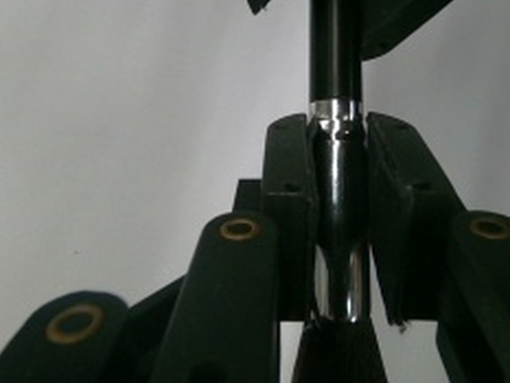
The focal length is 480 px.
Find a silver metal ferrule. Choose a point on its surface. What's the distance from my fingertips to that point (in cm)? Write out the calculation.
Where the fingertips would meet: at (329, 158), depth ≈ 11.4 cm
Silver metal ferrule: at (342, 252), depth ≈ 8.6 cm
Ahead = object depth − fingertip depth = 8.6 − 11.4 = -2.8 cm
Right of the fingertips ≈ 0.0 cm
Down from the fingertips ≈ 1.5 cm
Total distance = √(ahead² + right² + down²) = √((-2.8)² + 0.0² + 1.5²) = 3.2 cm
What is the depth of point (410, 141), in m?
0.09
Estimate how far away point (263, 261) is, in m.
0.06
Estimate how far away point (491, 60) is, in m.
0.22
